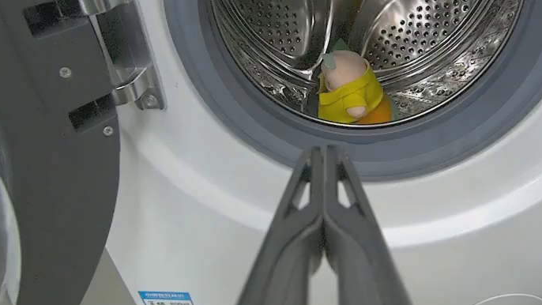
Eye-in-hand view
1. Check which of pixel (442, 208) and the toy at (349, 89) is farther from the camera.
The toy at (349, 89).
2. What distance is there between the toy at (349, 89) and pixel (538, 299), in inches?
14.6 in.
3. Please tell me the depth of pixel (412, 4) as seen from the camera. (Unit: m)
0.640 m.
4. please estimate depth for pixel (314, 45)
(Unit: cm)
71.1 cm.
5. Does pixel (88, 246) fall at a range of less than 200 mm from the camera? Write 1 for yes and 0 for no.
0
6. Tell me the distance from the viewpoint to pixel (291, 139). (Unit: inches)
15.7 in.
